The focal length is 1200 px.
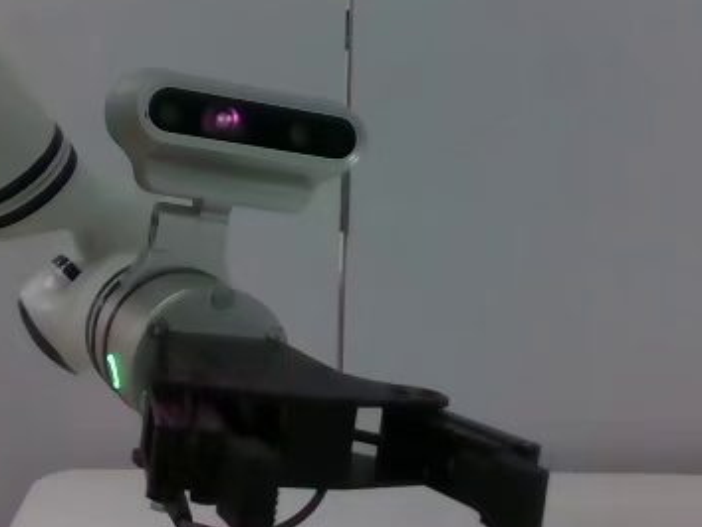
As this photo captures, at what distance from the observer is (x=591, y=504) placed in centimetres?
75.6

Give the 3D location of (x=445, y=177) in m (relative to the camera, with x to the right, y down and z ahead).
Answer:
(0.060, -0.055, 0.765)

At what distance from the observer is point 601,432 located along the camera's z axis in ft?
2.649

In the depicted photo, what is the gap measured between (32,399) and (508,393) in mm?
310

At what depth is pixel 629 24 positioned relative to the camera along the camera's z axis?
0.753 m

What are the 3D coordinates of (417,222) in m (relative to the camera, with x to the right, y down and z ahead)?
(0.043, -0.026, 0.770)

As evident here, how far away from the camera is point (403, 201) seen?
766mm

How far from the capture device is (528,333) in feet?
2.593

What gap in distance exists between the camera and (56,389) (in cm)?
78.0

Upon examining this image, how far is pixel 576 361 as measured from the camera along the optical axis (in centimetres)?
79.6

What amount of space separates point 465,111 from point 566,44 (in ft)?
0.247

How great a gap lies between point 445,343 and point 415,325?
23 millimetres

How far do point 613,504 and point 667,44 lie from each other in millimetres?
288

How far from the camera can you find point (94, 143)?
74.7 centimetres

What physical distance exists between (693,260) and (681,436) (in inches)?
4.67

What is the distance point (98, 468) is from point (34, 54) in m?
0.272

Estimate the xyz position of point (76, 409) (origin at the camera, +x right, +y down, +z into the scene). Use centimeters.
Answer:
(-17.9, 9.5, 78.3)

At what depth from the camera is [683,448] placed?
0.813 m
